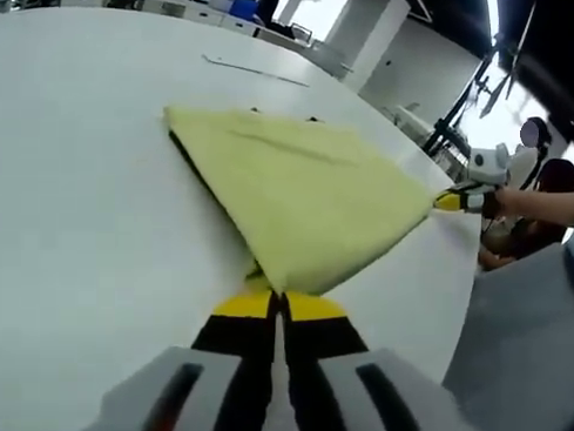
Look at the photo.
> How far into the scene is point [168, 169], counting from the camera?
17.2 centimetres.
> Say how far point [338, 207] is from point [141, 166].
17.3 centimetres.
> Compute the depth of point [141, 166] in camera coordinates.
16.0 centimetres.
> Point [338, 207] — depth?
22.8 centimetres.
> Would you say point [414, 223] sits under 12 centimetres away from the camera?
No.
> nearer the camera? point [319, 31] or point [463, 312]
Point [463, 312].
> What's the camera's distance to point [89, 93]?
18.0 centimetres.
